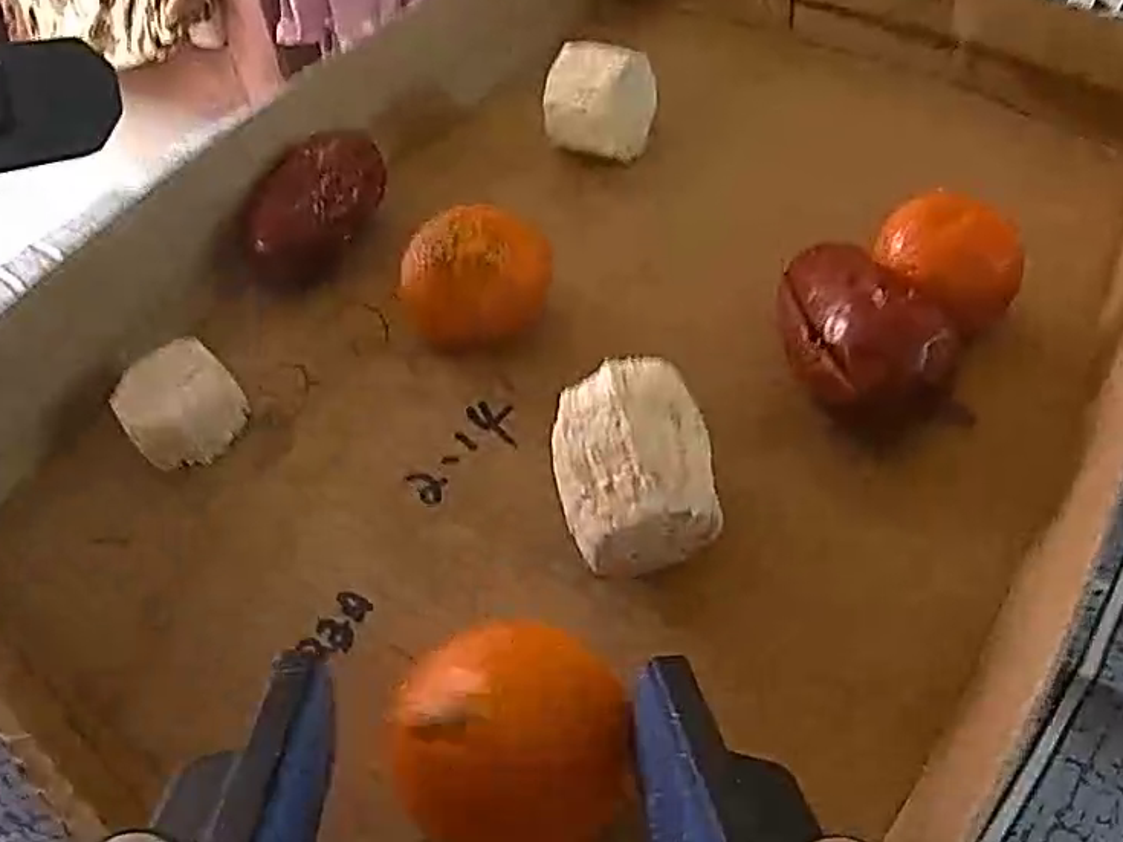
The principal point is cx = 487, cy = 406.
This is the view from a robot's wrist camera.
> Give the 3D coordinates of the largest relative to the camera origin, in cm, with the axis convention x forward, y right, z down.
(14.5, 2.5, 0.8)
